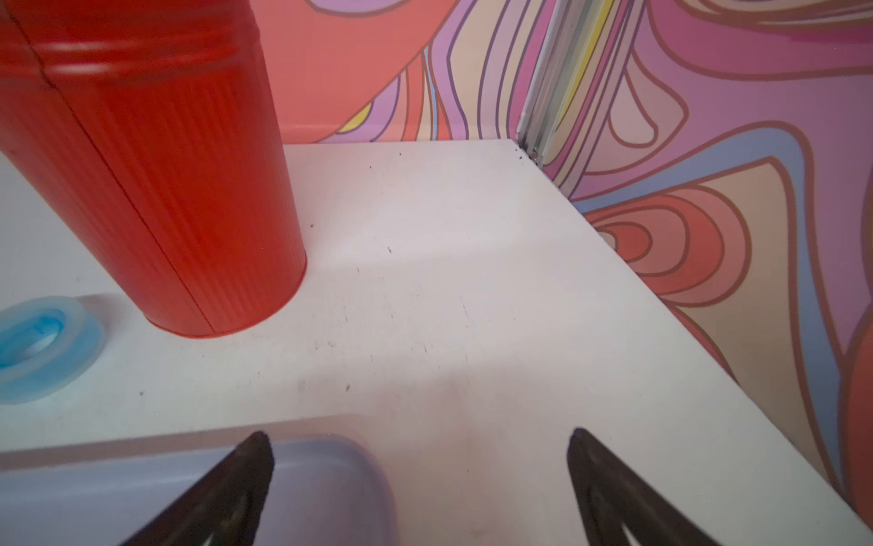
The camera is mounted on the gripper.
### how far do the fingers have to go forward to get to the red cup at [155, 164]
6.6 cm

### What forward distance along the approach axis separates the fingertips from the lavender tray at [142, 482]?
2.1 cm

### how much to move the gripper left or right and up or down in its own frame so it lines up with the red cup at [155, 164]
11.0 cm to the left, 6.9 cm up

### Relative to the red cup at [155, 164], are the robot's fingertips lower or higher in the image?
lower

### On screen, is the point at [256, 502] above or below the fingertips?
below

